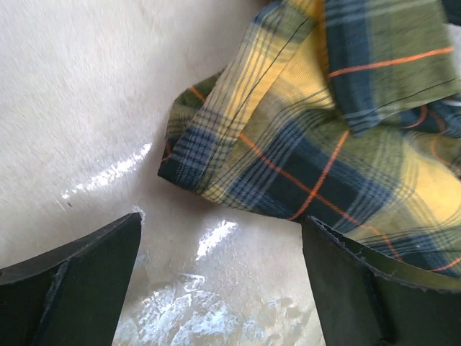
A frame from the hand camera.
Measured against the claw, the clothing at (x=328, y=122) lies right.
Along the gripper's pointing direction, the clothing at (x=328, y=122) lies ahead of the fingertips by 42 mm.
